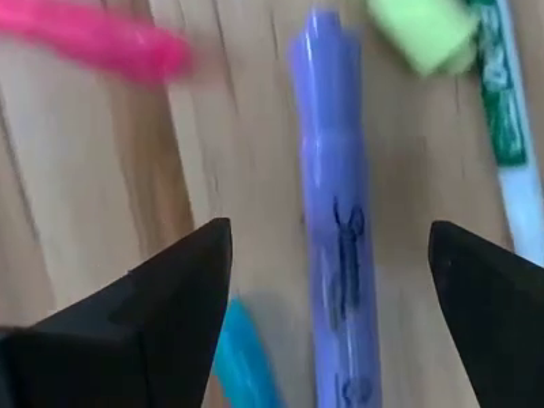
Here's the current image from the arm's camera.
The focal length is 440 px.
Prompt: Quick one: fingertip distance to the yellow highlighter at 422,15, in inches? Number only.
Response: 2.3

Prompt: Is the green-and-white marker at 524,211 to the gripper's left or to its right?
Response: right

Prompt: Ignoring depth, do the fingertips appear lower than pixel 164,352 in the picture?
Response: No.

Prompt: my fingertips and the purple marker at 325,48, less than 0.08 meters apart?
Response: Yes.

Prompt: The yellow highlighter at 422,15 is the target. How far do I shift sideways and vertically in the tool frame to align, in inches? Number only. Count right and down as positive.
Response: (0.8, -2.1)

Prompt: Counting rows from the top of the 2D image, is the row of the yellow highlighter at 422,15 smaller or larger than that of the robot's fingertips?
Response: Smaller.

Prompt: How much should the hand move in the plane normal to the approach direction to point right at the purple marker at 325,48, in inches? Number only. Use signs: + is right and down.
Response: (-0.2, -1.8)

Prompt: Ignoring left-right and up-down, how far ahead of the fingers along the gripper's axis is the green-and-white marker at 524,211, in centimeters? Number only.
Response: 1.1

